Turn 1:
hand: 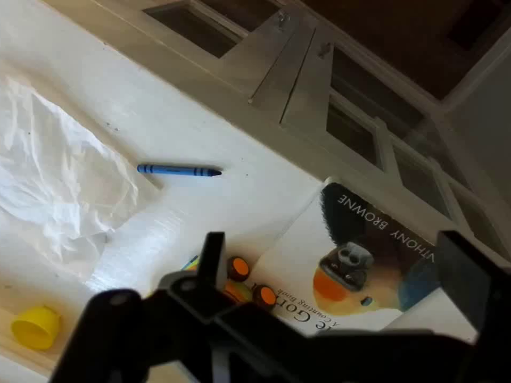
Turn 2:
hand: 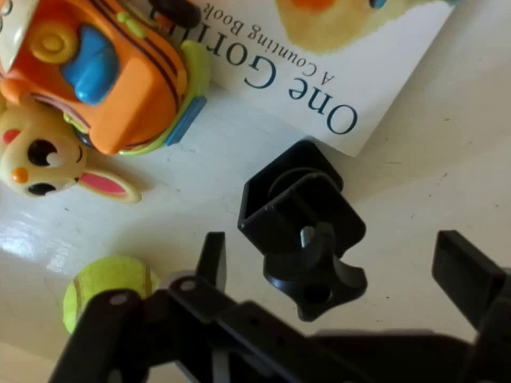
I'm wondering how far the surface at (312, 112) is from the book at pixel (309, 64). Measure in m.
0.027 m

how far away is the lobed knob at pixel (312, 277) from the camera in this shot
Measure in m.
0.145 m

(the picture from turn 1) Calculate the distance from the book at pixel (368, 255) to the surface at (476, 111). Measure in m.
0.992 m

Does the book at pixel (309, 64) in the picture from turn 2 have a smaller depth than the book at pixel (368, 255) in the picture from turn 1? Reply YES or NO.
YES

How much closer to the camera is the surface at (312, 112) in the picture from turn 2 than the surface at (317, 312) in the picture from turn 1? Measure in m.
0.208 m

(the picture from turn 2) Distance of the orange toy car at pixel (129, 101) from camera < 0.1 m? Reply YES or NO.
NO

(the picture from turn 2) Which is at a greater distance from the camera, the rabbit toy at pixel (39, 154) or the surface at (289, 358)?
the rabbit toy at pixel (39, 154)

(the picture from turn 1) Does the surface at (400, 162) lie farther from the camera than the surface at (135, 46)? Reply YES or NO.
YES

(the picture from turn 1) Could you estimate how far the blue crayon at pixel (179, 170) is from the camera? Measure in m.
0.384 m

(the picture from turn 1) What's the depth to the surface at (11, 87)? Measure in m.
0.368 m

